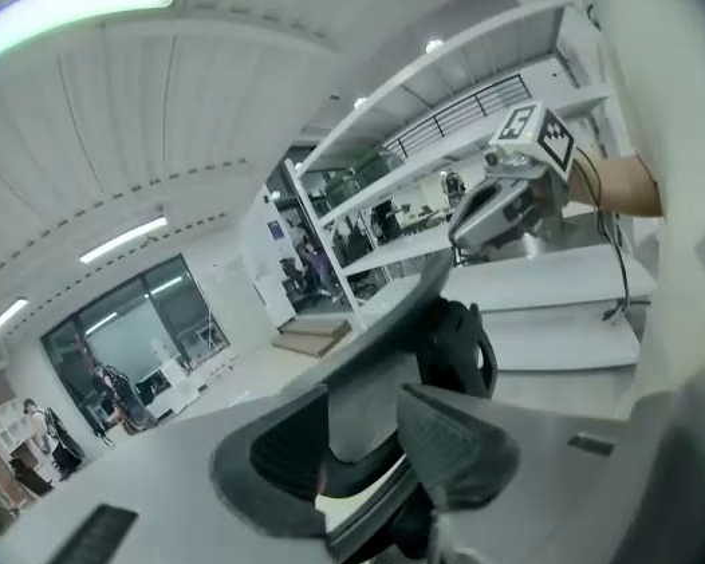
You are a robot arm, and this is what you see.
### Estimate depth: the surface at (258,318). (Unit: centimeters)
It's 393.3cm away.

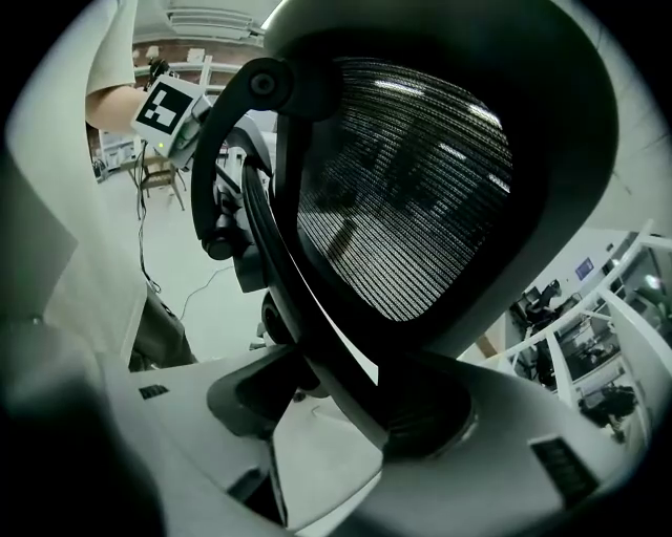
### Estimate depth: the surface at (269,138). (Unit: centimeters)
It's 158.0cm away.

